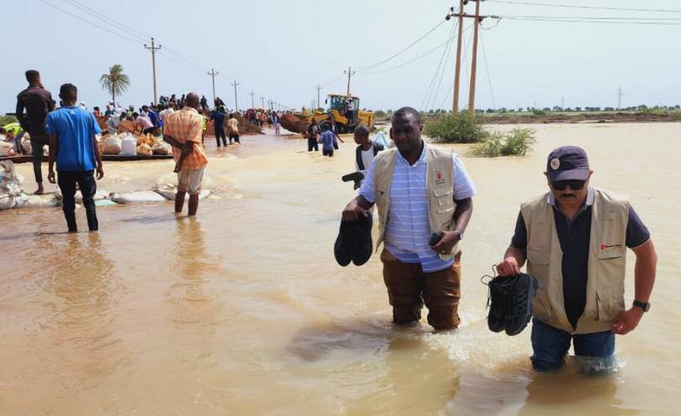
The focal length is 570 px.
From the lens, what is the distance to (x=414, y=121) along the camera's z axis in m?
3.21

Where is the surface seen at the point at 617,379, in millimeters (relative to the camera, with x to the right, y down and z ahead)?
(1453, 898, 3004)

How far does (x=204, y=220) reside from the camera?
25.1 feet

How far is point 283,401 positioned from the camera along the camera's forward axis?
286cm

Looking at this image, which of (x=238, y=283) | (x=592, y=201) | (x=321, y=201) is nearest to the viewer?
(x=592, y=201)

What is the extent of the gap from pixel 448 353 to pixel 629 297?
1.89 m

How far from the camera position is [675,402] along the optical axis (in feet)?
9.23

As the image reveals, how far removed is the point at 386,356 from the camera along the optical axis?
338 cm

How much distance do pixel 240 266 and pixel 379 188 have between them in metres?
2.46

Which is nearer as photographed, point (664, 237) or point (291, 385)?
point (291, 385)

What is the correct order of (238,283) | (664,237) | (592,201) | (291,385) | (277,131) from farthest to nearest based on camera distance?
1. (277,131)
2. (664,237)
3. (238,283)
4. (291,385)
5. (592,201)

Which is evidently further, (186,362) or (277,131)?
(277,131)

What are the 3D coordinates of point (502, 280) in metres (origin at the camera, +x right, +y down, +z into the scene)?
(0.77, 0.35, 2.72)

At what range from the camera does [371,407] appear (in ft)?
9.20

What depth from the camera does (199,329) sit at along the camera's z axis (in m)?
3.78

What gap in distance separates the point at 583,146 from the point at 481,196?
44.7 ft

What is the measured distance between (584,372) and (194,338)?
2.28 m

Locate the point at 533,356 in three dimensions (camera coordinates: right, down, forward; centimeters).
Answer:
(102, 78, 302)

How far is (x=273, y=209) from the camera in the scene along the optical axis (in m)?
8.73

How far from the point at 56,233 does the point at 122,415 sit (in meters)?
4.62

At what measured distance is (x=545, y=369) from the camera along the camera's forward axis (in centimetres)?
296

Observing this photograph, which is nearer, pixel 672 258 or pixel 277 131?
pixel 672 258

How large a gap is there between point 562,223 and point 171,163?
1184cm
